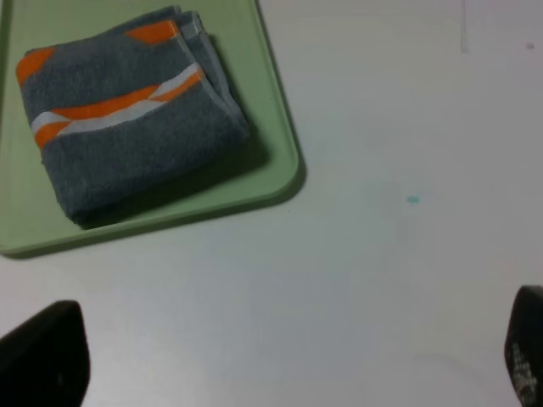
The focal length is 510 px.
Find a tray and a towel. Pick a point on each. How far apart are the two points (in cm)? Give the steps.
Tray: at (259, 175), depth: about 43.0 cm
Towel: at (129, 114), depth: about 43.3 cm
Offset across the image: about 12.0 cm
Depth offset = 43.3 - 43.0 = 0.3 cm
Distance = sqrt(offset across the image^2 + depth offset^2) = sqrt(12.0^2 + 0.3^2) = 12.0 cm
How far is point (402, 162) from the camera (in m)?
0.432
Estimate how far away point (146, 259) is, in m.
0.401
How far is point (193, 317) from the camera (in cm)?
37.4
